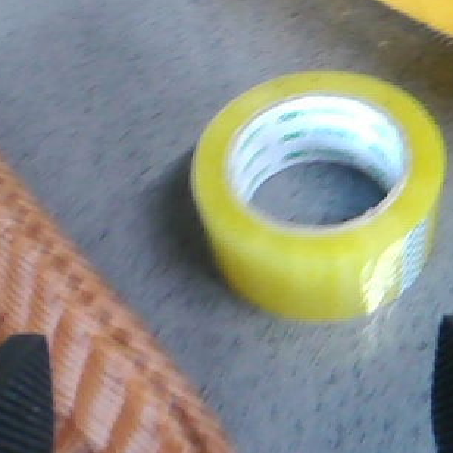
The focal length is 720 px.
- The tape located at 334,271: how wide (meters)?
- ~0.106 m
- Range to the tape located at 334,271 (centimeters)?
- ~29.6 cm
